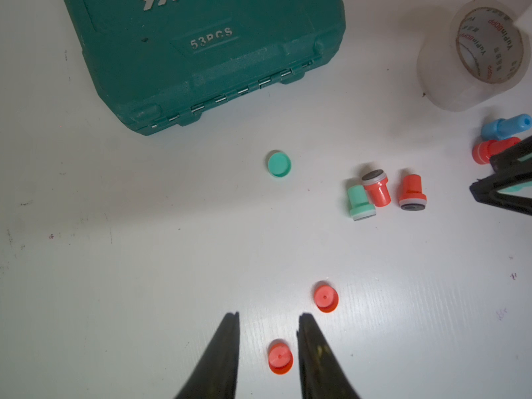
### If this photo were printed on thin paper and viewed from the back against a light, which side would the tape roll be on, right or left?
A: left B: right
A

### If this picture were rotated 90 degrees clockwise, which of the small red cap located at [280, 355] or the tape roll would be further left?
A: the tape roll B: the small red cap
B

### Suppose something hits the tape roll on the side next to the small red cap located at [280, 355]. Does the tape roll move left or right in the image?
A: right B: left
A

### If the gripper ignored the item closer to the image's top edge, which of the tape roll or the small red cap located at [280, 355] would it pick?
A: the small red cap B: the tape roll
A

